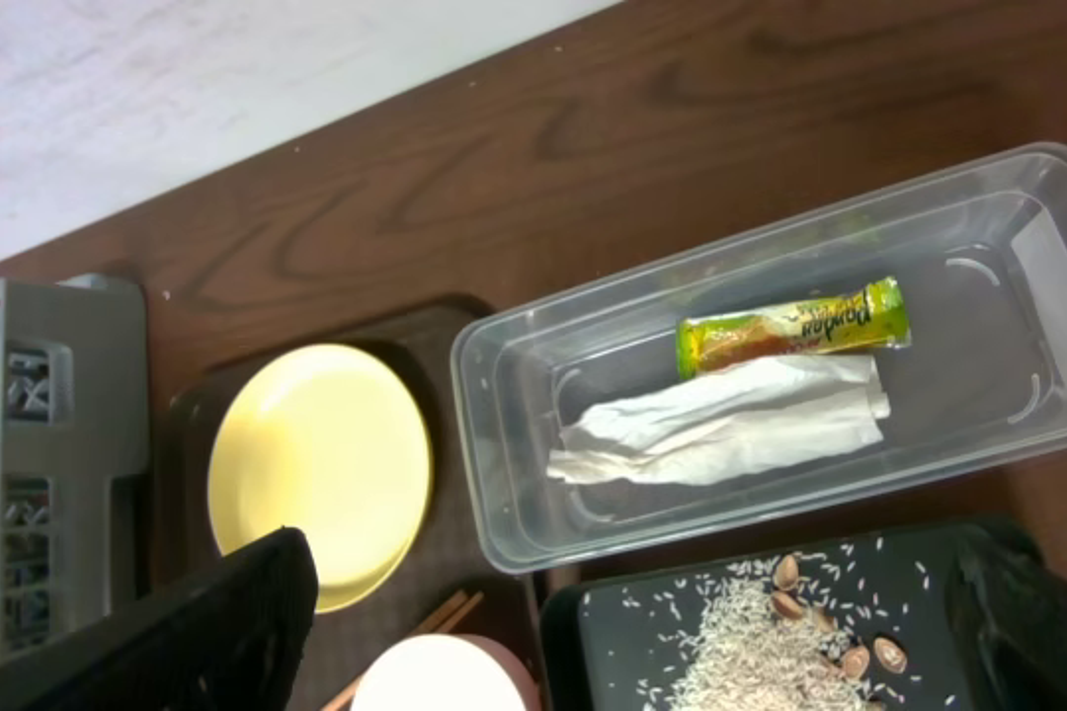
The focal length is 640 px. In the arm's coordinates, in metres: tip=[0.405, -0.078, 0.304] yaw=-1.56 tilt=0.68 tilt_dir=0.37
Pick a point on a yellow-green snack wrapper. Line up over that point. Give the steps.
Yellow-green snack wrapper: pixel (858, 318)
Going straight down, the gripper lands at: (759, 510)
Gap right in the picture ~ 0.059 m
Gap up in the picture ~ 0.107 m
Picture right, in the arm's axes = (cos(yaw), sin(yaw)) = (cos(-1.56), sin(-1.56)) = (0.011, -1.000)
Picture up, in the arm's axes = (-sin(yaw), cos(yaw)) = (1.000, 0.011)
Move = gap right * picture right + gap up * picture up = 0.059 * (0.011, -1.000) + 0.107 * (1.000, 0.011) = (0.108, -0.058) m
Goal = tip + move = (0.405, -0.078) + (0.108, -0.058) = (0.513, -0.136) m
Length of the move = sqrt(0.108**2 + (-0.058)**2) = 0.123 m
Already lined up (within 0.02 m)? 0.123 >= 0.02, so no
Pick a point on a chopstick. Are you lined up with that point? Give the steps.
Chopstick: pixel (459, 605)
Going straight down, the gripper lands at: (759, 510)
Gap right in the picture ~ -0.198 m
Gap up in the picture ~ -0.066 m
Picture right, in the arm's axes = (cos(yaw), sin(yaw)) = (cos(-1.56), sin(-1.56)) = (0.011, -1.000)
Picture up, in the arm's axes = (-sin(yaw), cos(yaw)) = (1.000, 0.011)
Move = gap right * picture right + gap up * picture up = -0.198 * (0.011, -1.000) + (-0.066) * (1.000, 0.011) = (-0.068, 0.197) m
Goal = tip + move = (0.405, -0.078) + (-0.068, 0.197) = (0.337, 0.119) m
Length of the move = sqrt((-0.068)**2 + 0.197**2) = 0.208 m
Lined up (within 0.02 m)? 0.208 >= 0.02, so no
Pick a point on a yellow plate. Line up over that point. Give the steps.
Yellow plate: pixel (323, 451)
Going straight down, the gripper lands at: (759, 510)
Gap right in the picture ~ -0.316 m
Gap up in the picture ~ 0.034 m
Picture right, in the arm's axes = (cos(yaw), sin(yaw)) = (cos(-1.56), sin(-1.56)) = (0.011, -1.000)
Picture up, in the arm's axes = (-sin(yaw), cos(yaw)) = (1.000, 0.011)
Move = gap right * picture right + gap up * picture up = -0.316 * (0.011, -1.000) + 0.034 * (1.000, 0.011) = (0.031, 0.316) m
Goal = tip + move = (0.405, -0.078) + (0.031, 0.316) = (0.436, 0.238) m
Length of the move = sqrt(0.031**2 + 0.316**2) = 0.318 m
Already lined up (within 0.02 m)? 0.318 >= 0.02, so no
